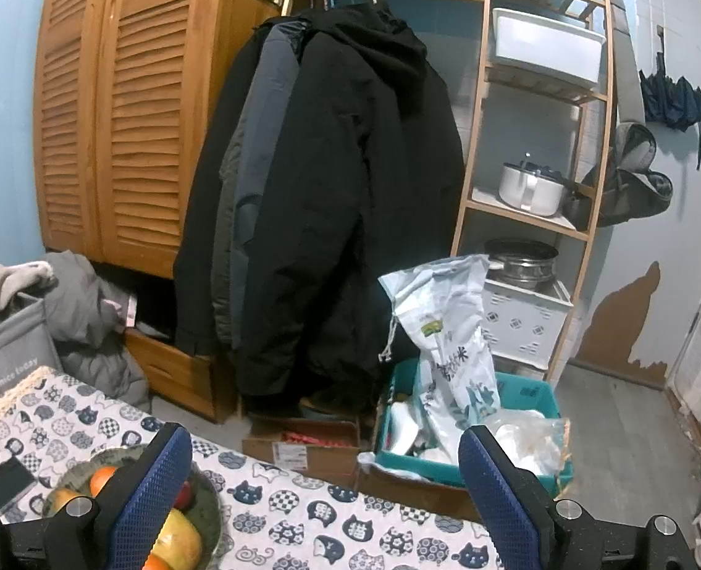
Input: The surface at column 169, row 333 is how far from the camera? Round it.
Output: about 107 cm
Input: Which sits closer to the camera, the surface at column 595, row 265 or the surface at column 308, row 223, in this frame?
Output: the surface at column 308, row 223
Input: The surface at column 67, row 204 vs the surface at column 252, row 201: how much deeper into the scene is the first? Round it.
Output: about 26 cm
